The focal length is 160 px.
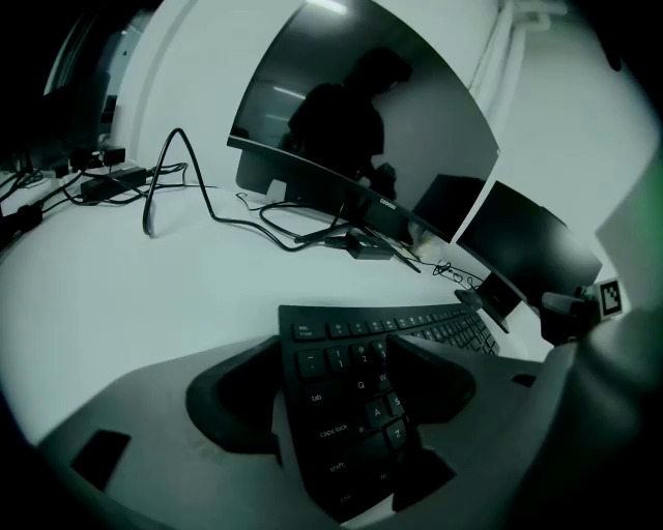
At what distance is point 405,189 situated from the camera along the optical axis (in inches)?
11.69

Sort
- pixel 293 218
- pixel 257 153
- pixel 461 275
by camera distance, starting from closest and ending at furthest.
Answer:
pixel 257 153, pixel 293 218, pixel 461 275

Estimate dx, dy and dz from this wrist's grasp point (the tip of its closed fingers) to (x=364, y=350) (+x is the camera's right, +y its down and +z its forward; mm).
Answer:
(14, 10, -5)

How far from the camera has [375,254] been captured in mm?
307

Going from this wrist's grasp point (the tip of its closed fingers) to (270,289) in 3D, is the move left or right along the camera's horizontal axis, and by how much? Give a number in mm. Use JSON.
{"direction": "left", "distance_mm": 70}

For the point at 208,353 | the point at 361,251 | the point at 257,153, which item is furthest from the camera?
the point at 361,251

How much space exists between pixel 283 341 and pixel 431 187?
40.6 cm

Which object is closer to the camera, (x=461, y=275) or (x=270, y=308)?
(x=270, y=308)

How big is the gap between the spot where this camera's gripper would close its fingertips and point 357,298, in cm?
8.8

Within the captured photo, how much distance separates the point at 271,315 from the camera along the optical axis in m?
0.125

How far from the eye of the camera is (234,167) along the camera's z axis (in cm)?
27.9

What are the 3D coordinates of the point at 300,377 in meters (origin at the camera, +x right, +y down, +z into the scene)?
(-0.020, 0.070, 0.083)

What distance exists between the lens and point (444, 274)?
50.7cm

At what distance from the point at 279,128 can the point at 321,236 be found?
18.4cm

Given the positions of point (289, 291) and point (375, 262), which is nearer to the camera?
point (289, 291)

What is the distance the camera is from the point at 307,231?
28.6 centimetres

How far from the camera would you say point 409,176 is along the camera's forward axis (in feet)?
0.919

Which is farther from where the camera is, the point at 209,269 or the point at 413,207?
the point at 413,207

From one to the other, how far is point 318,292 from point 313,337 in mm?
77

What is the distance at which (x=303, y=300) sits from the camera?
0.506 feet

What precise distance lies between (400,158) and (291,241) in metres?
0.256

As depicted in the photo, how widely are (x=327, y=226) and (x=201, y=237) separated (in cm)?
25.4

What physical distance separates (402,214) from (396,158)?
0.125m

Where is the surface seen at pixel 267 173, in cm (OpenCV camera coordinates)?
(-14.0, -19.1, 28.9)

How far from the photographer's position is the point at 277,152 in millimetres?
201

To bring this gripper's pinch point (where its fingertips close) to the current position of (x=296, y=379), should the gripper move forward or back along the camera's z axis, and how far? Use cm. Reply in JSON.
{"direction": "back", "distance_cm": 2.7}

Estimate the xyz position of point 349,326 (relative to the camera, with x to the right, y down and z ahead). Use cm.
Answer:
(1.2, 4.8, 11.4)
